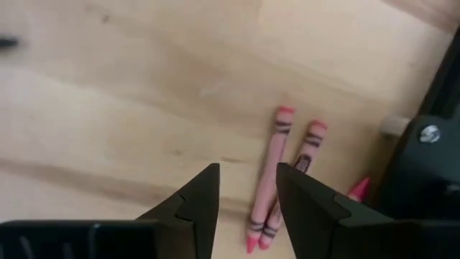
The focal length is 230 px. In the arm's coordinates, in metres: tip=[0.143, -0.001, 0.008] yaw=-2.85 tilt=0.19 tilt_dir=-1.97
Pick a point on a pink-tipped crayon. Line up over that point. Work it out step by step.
Pink-tipped crayon: pixel (266, 197)
Where the gripper would land: (242, 156)
Offset right in the image ≈ 0.014 m
Offset up in the image ≈ -0.025 m
Image right, in the arm's axes = (cos(yaw), sin(yaw)) = (cos(-2.85), sin(-2.85)) = (-0.958, -0.287)
Image up, in the arm's axes = (-sin(yaw), cos(yaw)) = (0.287, -0.958)
Move = offset right * image right + offset up * image up = 0.014 * (-0.958, -0.287) + (-0.025) * (0.287, -0.958) = (-0.021, 0.020) m
New position = tip + move = (0.143, -0.001) + (-0.021, 0.020) = (0.122, 0.019) m
Distance to move = sqrt((-0.021)^2 + 0.020^2) = 0.029 m
Lined up before moving (within 0.02 m)? 0.029 >= 0.02, so no
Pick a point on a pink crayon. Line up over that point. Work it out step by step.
Pink crayon: pixel (360, 188)
Where the gripper would land: (242, 156)
Offset right in the image ≈ 0.076 m
Offset up in the image ≈ -0.025 m
Image right, in the arm's axes = (cos(yaw), sin(yaw)) = (cos(-2.85), sin(-2.85)) = (-0.958, -0.287)
Image up, in the arm's axes = (-sin(yaw), cos(yaw)) = (0.287, -0.958)
Move = offset right * image right + offset up * image up = 0.076 * (-0.958, -0.287) + (-0.025) * (0.287, -0.958) = (-0.080, 0.002) m
New position = tip + move = (0.143, -0.001) + (-0.080, 0.002) = (0.063, 0.001) m
Distance to move = sqrt((-0.080)^2 + 0.002^2) = 0.080 m
Lined up before moving (within 0.02 m)? 0.080 >= 0.02, so no
